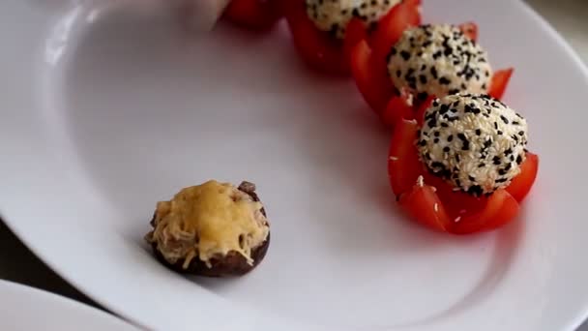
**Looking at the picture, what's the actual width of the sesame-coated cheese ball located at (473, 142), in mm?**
about 37 mm

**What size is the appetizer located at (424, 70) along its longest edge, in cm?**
about 5.8 cm

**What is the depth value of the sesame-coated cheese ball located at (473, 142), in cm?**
about 41.6 cm

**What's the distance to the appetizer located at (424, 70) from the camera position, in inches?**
about 17.7 in

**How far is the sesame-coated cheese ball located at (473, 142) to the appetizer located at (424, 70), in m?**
about 0.045 m

